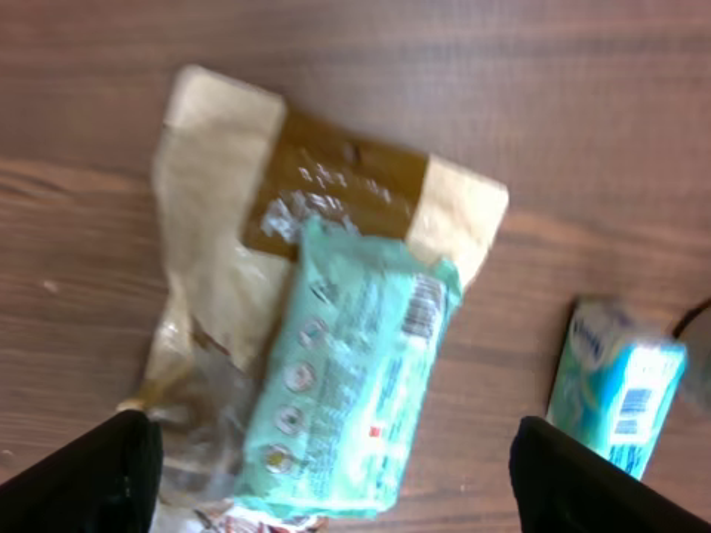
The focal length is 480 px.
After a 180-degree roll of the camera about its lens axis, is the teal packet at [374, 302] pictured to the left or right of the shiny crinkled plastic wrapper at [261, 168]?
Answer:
left
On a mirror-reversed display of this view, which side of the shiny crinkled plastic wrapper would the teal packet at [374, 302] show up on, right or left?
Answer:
left
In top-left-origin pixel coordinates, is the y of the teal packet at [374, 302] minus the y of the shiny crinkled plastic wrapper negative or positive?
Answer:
positive
